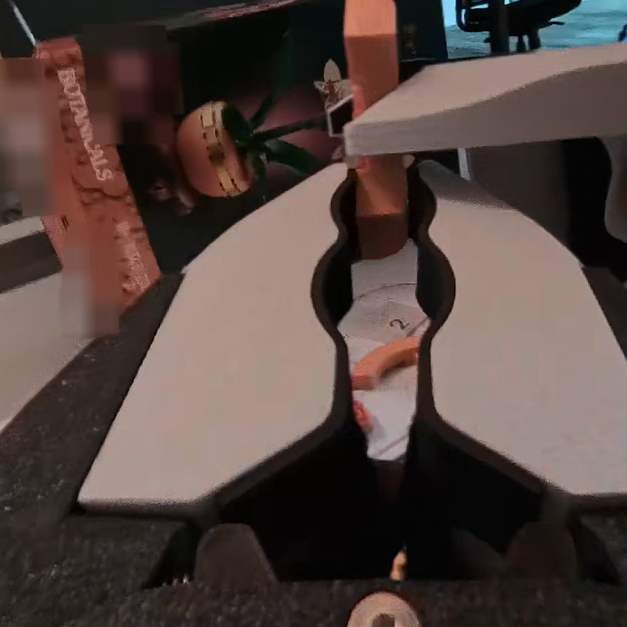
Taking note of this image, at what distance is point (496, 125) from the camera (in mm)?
100

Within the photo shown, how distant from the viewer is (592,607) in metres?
0.05

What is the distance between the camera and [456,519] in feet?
0.26

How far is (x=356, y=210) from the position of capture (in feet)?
0.39

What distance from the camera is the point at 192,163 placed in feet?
1.26

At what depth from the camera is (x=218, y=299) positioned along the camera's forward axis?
0.09 m

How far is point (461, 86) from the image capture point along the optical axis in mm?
103

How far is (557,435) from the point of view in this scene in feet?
0.23

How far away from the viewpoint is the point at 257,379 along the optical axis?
81 mm

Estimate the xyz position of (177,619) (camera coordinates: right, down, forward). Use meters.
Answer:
(-0.011, 0.025, 0.058)
